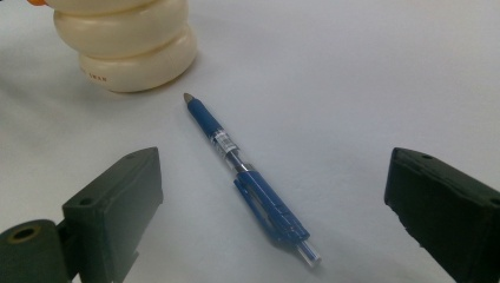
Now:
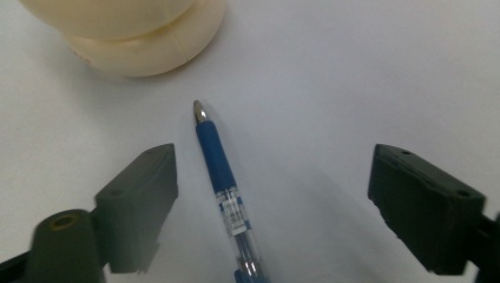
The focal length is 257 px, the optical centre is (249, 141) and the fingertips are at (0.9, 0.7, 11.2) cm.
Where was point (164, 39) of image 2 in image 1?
[158, 56]
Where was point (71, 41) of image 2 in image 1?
[82, 61]
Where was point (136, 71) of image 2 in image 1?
[135, 83]
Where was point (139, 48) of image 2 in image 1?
[139, 64]
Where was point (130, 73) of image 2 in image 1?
[128, 86]
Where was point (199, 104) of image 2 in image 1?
[189, 94]
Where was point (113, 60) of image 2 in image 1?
[118, 74]
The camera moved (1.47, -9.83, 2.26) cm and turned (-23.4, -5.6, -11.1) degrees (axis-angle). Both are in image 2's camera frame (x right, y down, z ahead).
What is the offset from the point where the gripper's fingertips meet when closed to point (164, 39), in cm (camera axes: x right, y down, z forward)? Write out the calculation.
Match in image 1: (158, 56)
Lens distortion: small
Corrected for the turn = (158, 56) rotated by (23.4, 5.6, 11.1) degrees = (198, -102)
Shift in y = -102 - 39 = -141 px
Pixels from centre = -102 - 141 = -243 px
Depth = (focal length * move down - pixels from centre * move ahead) / shift = (257 * (-9.83) - (-243) * 2.26) / (-141) = (-2526.31 - (-549.18)) / (-141) = -1977.13 / (-141) = 14.0 cm
Right of the camera = (x - centre x) * depth / focal length = (164 - 249) * 14.0 / 257 = -4.6 cm
Down from the camera = (y - centre y) * depth / focal length = (39 - 141) * 14.0 / 257 = -5.6 cm
Offset = (right, down, depth) - fingertips = (-4.6, -5.6, 14.0) - (0.9, 0.7, 11.2) = (-5.5, -6.3, 2.8) cm
Is that point where the fingertips would close? no
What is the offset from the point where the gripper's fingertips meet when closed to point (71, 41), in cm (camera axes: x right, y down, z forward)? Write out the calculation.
Match in image 1: (82, 61)
Lens distortion: small
Corrected for the turn = (82, 61) rotated by (23.4, 5.6, 11.1) degrees = (109, -108)
Shift in y = -108 - 41 = -149 px
Pixels from centre = -108 - 141 = -249 px
Depth = (focal length * move down - pixels from centre * move ahead) / shift = (257 * (-9.83) - (-249) * 2.26) / (-149) = (-2526.31 - (-562.74)) / (-149) = -1963.57 / (-149) = 13.2 cm
Right of the camera: about -9.3 cm
Down from the camera: about -5.2 cm
Offset = (right, down, depth) - fingertips = (-9.3, -5.2, 13.2) - (0.9, 0.7, 11.2) = (-10.2, -5.9, 2.0) cm
Is that point where the fingertips would close? no
